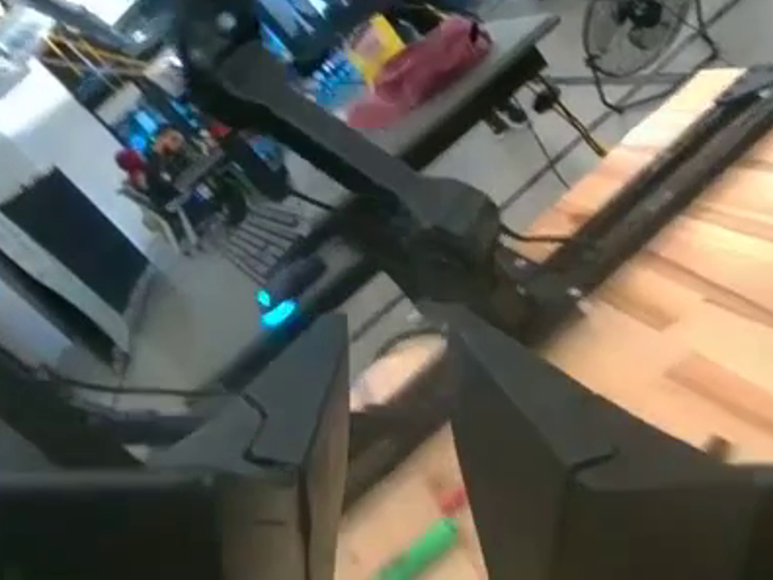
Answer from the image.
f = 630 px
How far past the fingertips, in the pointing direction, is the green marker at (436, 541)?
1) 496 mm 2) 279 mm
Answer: 2) 279 mm
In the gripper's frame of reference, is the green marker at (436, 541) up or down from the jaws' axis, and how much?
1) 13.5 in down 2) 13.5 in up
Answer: 1) 13.5 in down
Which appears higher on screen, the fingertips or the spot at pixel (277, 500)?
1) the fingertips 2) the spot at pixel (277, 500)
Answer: 1) the fingertips
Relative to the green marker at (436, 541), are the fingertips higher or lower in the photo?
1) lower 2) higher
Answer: 2) higher
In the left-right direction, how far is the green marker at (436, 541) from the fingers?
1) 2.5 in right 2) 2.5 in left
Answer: 1) 2.5 in right
